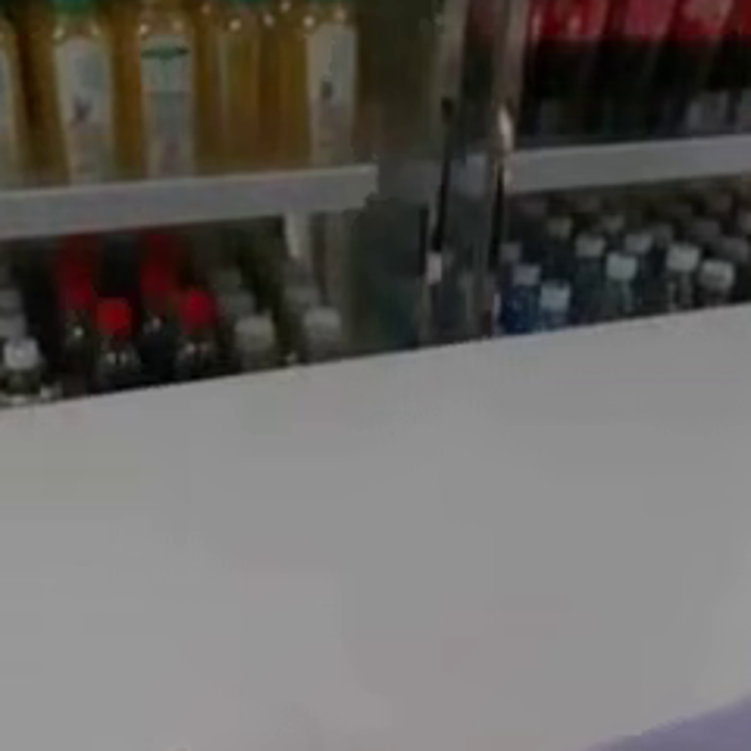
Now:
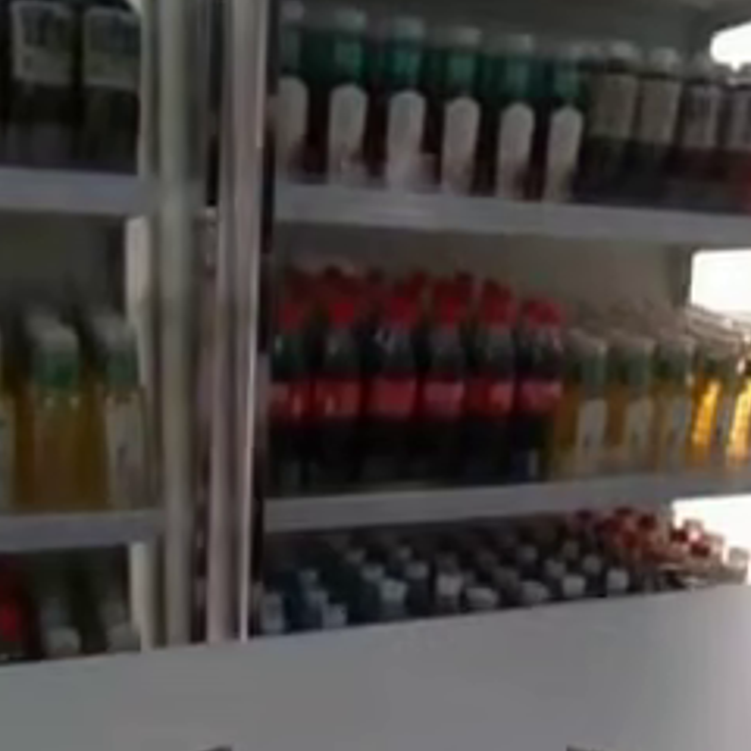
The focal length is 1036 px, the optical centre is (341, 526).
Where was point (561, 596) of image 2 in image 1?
out of view
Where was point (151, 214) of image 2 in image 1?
out of view
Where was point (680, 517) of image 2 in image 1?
out of view
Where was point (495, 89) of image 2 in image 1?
out of view
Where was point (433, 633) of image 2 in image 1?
out of view
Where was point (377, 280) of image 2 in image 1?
out of view
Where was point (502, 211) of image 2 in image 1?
out of view
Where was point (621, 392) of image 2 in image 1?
out of view
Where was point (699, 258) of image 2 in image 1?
out of view
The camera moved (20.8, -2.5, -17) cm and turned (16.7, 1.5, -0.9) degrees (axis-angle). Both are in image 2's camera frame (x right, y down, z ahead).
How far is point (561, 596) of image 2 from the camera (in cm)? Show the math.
Same point in image 1: out of view, so can't triangulate
Estimated depth ≈ 144.1 cm
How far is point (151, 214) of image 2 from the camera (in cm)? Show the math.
Same point in image 1: out of view, so can't triangulate
Estimated depth ≈ 110.3 cm
